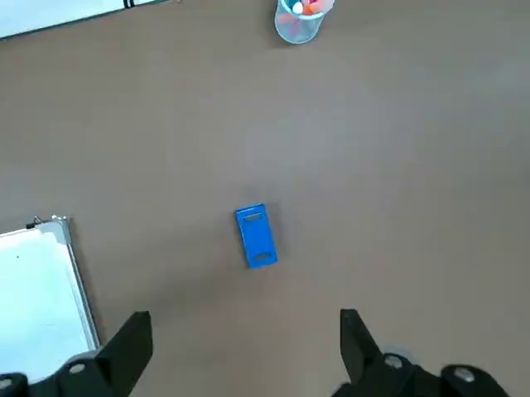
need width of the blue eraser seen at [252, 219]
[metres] 0.052 m
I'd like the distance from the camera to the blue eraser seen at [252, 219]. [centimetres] 56.2 cm
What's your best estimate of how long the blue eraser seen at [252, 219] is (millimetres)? 107 mm
